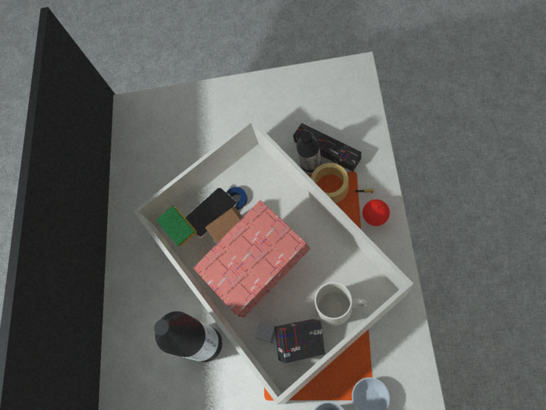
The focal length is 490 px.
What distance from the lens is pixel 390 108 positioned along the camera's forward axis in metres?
2.349

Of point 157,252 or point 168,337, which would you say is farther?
point 157,252

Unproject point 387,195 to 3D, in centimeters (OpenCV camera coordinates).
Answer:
(30.7, -2.7, 131.0)

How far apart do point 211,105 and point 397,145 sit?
3.571 feet

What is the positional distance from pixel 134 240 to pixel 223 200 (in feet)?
0.920

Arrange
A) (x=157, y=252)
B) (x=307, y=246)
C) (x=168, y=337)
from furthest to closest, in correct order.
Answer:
(x=157, y=252) > (x=307, y=246) > (x=168, y=337)

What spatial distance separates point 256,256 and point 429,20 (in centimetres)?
191.9

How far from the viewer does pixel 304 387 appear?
1.163 metres

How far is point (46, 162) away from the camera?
1133 mm

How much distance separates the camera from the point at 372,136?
4.532ft

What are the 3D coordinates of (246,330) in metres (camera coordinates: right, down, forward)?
(-0.068, 0.316, 1.230)

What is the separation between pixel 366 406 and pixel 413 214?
117.2cm

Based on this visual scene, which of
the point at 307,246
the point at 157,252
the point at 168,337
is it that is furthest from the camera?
the point at 157,252

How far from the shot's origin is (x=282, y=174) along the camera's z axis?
1376 millimetres

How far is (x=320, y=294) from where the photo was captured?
1.181m

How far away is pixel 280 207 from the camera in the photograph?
134.0 cm

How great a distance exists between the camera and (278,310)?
48.69 inches

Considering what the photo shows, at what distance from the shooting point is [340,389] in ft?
3.771

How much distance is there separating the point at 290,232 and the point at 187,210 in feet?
1.204

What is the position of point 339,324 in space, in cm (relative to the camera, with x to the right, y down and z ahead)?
(16.4, 29.5, 120.1)

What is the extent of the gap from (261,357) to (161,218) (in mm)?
429

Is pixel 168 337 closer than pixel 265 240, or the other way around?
pixel 168 337

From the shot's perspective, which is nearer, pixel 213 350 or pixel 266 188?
pixel 213 350
